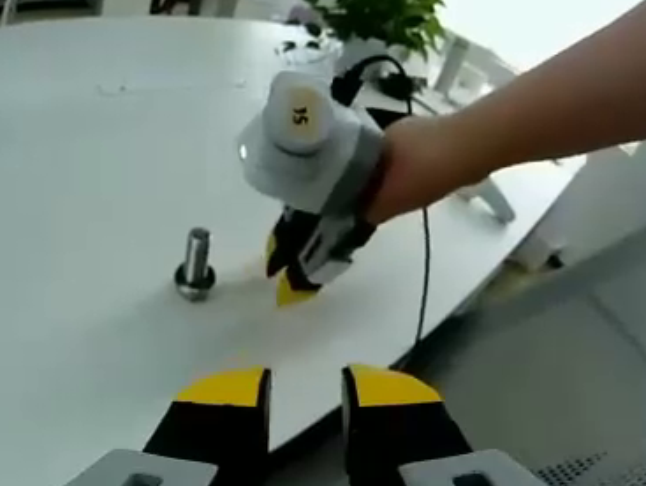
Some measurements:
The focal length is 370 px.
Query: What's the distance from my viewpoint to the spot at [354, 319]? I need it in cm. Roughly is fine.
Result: 36
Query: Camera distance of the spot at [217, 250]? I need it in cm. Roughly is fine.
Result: 37
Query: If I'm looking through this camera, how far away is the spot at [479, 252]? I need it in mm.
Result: 518
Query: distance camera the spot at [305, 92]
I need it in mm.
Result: 179
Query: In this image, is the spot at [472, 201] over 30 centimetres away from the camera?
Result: Yes
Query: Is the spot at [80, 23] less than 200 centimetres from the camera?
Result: Yes
